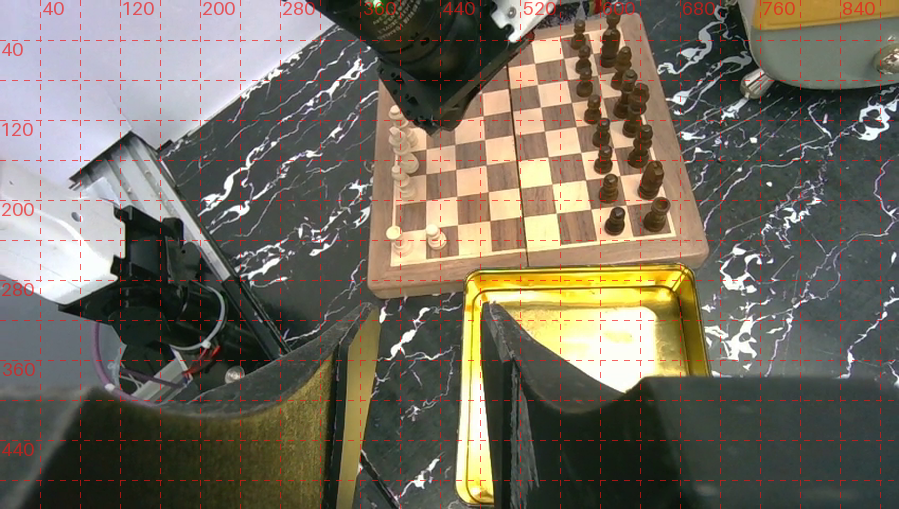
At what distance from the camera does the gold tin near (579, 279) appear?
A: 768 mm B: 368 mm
B
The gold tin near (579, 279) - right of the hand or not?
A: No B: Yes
B
